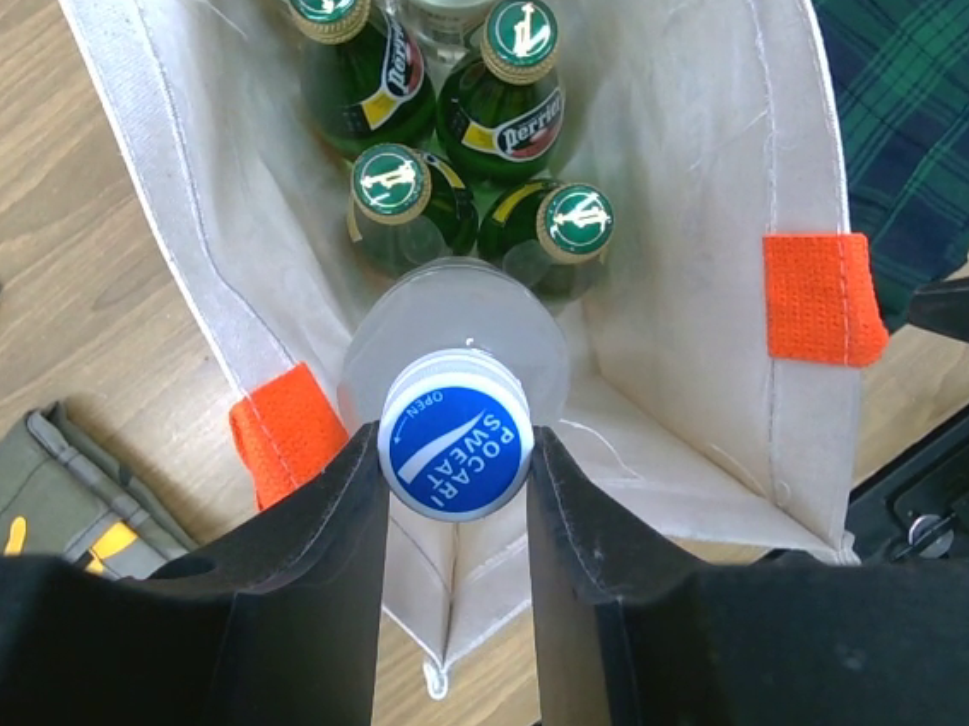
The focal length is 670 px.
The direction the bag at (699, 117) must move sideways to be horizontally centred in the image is left.
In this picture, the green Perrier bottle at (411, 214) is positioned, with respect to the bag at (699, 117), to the left.
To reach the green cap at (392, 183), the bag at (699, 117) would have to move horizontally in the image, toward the left.
